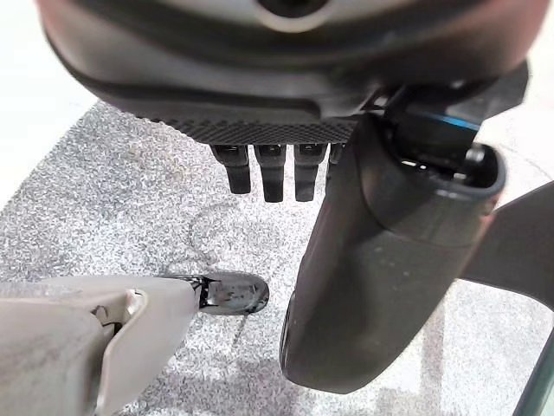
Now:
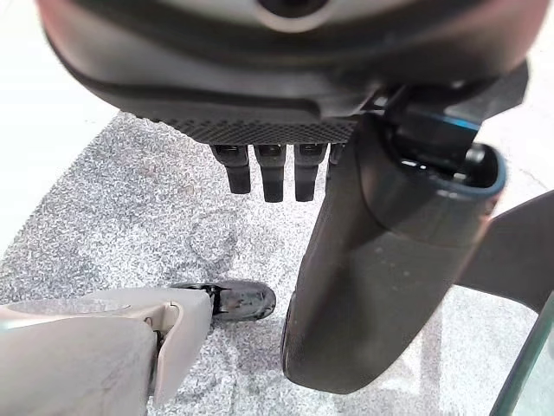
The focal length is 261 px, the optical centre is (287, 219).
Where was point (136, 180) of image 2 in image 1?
[121, 165]
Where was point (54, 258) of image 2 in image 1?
[33, 247]
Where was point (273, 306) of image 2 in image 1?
[267, 299]
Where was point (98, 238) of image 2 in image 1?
[79, 226]
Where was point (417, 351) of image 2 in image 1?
[418, 348]
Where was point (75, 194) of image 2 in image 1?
[56, 179]
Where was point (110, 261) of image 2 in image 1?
[92, 250]
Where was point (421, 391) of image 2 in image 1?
[422, 390]
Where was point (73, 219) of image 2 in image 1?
[53, 206]
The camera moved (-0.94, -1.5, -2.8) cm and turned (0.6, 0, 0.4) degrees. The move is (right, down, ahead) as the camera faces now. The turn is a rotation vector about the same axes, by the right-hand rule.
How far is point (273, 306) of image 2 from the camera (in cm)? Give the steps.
Same point in image 1: (267, 299)
Lens distortion: small
Corrected for the turn = (267, 299) rotated by (-0.6, 0, -0.4) degrees = (268, 302)
Shift in x = 268 − 273 = -5 px, too small to triangulate
Depth ≈ 46.6 cm
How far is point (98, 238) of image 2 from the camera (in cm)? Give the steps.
Same point in image 1: (79, 226)
Lens distortion: small
Corrected for the turn = (79, 226) rotated by (-0.6, 0, -0.4) degrees = (79, 230)
Shift in x = 79 − 98 = -19 px
Pixels from centre = 79 − 287 = -208 px
Depth = (focal length × move right − pixels from centre × move ahead) / shift = (261 × (-0.94) − (-208) × (-2.8)) / (-19) = (-245.34 − 582.4) / (-19) = -827.74 / (-19) = 43.6 cm
